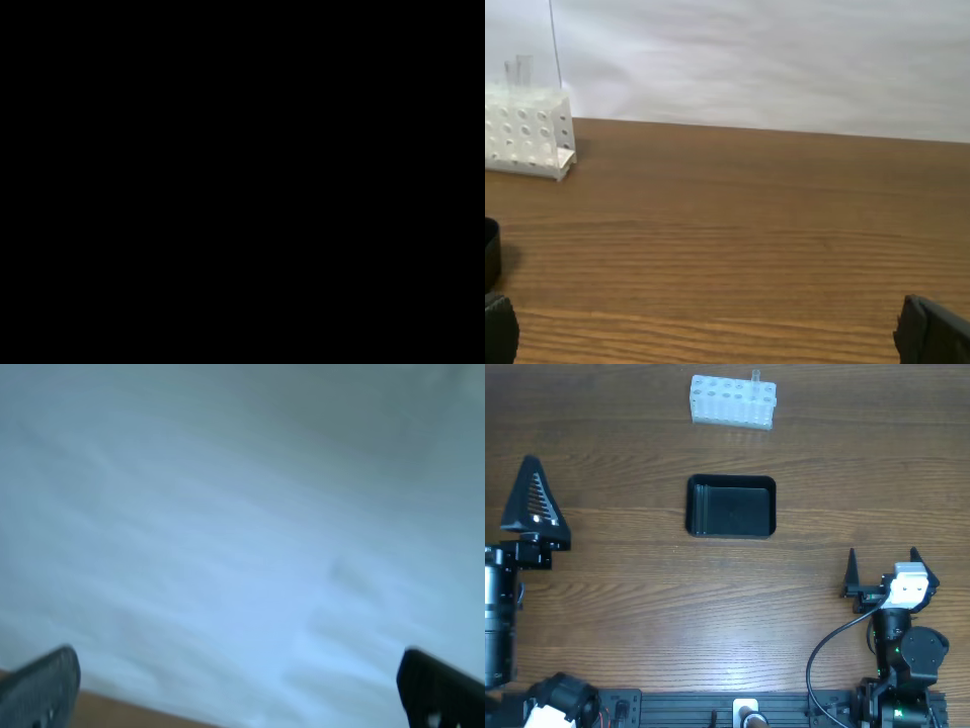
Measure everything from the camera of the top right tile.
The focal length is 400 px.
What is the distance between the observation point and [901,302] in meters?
0.347

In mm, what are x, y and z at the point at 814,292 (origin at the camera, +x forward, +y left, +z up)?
(347, -76, -96)

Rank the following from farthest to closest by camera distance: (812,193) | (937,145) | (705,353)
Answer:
(937,145), (812,193), (705,353)

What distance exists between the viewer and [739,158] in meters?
0.552

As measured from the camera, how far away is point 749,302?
329mm

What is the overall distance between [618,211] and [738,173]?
0.170 meters

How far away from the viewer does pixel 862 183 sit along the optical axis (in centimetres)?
52.7

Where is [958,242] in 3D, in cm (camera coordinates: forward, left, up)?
(43.3, -24.6, -6.5)

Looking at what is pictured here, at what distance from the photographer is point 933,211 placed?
18.97 inches

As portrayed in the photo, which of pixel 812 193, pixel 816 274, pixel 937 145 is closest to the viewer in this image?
pixel 816 274

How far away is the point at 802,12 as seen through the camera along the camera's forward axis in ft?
1.847

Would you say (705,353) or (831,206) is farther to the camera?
(831,206)

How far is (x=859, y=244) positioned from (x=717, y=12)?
14.36 inches

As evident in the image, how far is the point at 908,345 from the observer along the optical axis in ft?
0.310

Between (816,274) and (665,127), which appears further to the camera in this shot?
(665,127)

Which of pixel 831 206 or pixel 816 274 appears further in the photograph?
pixel 831 206

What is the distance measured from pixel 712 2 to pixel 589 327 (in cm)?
44.9

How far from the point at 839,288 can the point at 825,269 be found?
0.025m

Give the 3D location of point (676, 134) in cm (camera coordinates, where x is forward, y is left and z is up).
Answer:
(59.9, 7.7, 7.1)

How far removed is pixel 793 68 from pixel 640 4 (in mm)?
237

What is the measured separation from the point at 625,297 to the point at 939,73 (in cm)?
56.2

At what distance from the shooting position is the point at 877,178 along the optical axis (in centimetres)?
54.1

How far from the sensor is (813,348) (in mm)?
295
